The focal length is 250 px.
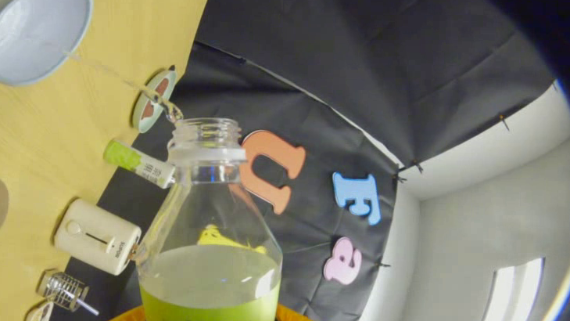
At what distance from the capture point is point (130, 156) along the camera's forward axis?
500 millimetres

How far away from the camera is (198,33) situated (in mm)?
933

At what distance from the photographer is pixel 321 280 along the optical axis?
39.17 inches

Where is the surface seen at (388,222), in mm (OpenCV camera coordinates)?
(643, 384, 1385)

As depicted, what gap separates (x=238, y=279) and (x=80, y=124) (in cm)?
50.1

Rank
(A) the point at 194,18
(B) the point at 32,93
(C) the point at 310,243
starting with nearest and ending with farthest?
(B) the point at 32,93 → (A) the point at 194,18 → (C) the point at 310,243

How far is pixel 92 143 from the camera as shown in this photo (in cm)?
46.3

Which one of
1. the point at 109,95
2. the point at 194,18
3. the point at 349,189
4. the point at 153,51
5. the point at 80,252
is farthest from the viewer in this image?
the point at 349,189

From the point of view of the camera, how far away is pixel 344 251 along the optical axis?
1.10 metres

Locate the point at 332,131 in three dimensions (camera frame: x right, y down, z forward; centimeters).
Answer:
(23.8, -16.8, 121.6)

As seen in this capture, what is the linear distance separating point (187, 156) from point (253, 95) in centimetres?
96.9

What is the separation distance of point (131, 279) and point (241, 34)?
1.15 m

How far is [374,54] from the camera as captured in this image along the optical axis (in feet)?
3.18

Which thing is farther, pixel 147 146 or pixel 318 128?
pixel 318 128

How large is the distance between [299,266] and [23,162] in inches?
39.18

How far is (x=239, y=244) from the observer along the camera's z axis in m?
0.09

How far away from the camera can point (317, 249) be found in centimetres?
102.1

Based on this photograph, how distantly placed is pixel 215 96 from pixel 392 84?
82.0 cm

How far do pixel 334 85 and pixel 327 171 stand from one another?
0.46 metres

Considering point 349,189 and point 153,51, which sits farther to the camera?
point 349,189

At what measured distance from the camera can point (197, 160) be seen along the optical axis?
0.10m

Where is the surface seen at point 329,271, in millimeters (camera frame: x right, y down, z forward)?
(230, 550, 1028)

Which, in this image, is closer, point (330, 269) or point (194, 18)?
point (194, 18)
